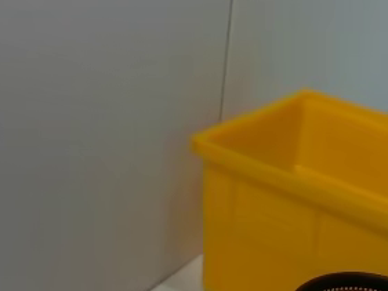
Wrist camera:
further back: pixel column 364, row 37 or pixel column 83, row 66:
Pixel column 364, row 37
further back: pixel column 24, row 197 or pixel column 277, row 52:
Pixel column 277, row 52
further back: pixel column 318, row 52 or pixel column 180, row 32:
Pixel column 318, row 52
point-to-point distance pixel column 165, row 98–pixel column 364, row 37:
31.7 centimeters
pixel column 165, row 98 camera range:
53.6 centimeters
